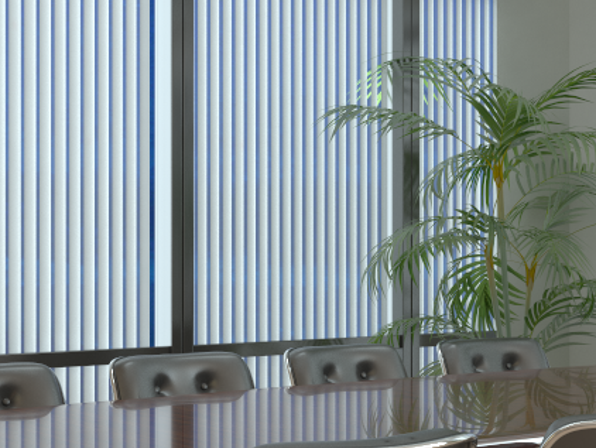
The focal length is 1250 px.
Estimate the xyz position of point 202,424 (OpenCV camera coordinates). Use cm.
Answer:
(-28, 60, 369)

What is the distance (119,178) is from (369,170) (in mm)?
1735

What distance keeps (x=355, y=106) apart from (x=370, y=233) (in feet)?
3.33

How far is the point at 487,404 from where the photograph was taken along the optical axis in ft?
13.8

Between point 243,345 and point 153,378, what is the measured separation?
1.96 m

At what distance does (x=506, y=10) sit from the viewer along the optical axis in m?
7.90

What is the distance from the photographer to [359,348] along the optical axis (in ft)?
18.3

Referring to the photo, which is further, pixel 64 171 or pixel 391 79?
pixel 391 79

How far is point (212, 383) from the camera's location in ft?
16.7

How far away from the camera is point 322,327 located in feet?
23.9

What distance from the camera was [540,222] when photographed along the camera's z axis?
300 inches

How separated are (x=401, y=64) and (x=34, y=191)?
249cm

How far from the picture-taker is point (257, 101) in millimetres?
7099

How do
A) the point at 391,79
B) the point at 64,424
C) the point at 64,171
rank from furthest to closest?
the point at 391,79 > the point at 64,171 > the point at 64,424

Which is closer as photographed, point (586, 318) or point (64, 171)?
point (64, 171)

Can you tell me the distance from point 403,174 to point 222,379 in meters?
2.79

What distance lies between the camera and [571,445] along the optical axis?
3038 mm

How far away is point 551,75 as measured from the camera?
7.58 metres

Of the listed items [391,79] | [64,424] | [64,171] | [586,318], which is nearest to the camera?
[64,424]

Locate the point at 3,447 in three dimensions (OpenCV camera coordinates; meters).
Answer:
(-0.77, 0.59, 3.24)

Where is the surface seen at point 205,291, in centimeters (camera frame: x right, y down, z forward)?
(-51, 37, 682)

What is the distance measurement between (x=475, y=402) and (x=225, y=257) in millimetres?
2823

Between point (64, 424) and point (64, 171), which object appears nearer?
point (64, 424)
